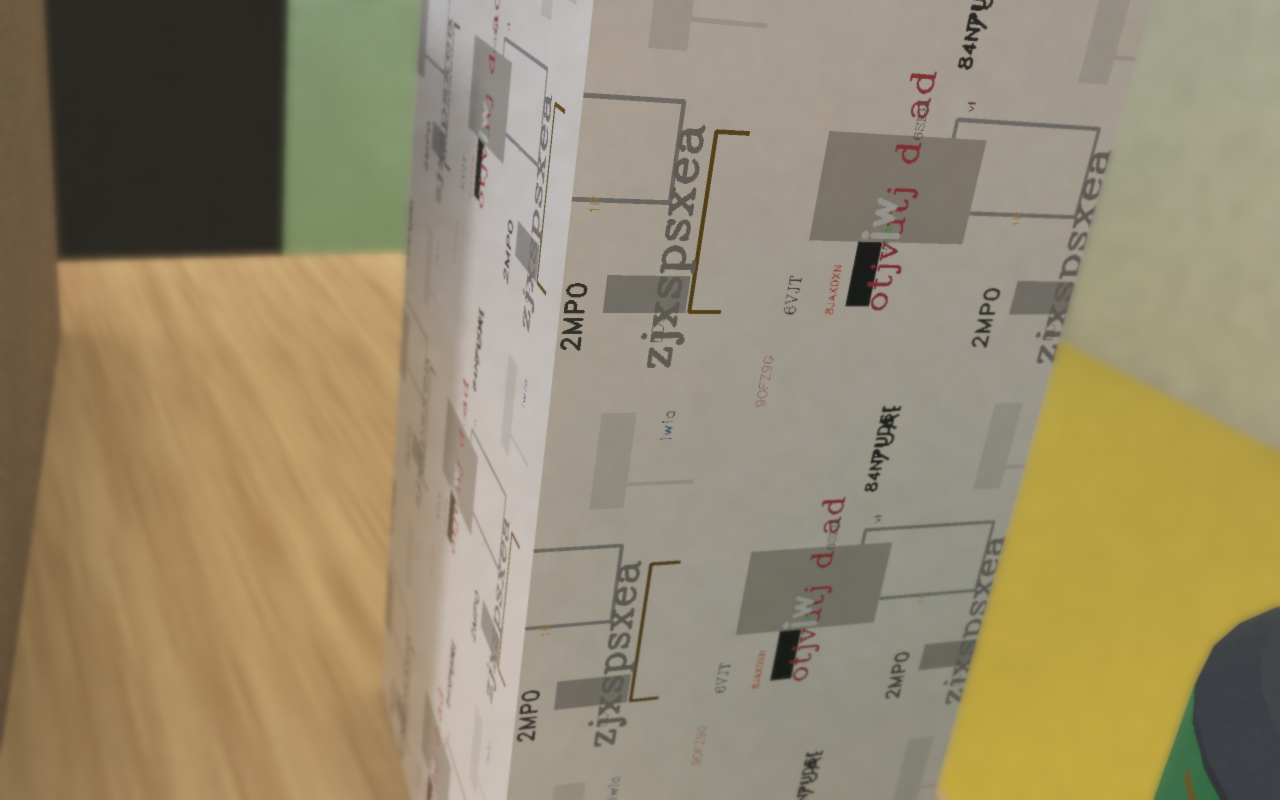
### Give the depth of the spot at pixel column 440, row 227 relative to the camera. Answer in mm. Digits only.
203

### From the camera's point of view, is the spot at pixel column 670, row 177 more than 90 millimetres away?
yes

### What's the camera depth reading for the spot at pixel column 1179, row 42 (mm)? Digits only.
2874

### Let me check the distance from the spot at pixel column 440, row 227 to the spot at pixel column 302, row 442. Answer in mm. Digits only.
180

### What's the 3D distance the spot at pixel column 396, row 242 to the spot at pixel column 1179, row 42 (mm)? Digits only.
1791

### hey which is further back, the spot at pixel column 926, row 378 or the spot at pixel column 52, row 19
spot at pixel column 52, row 19

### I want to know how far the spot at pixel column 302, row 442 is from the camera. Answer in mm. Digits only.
367

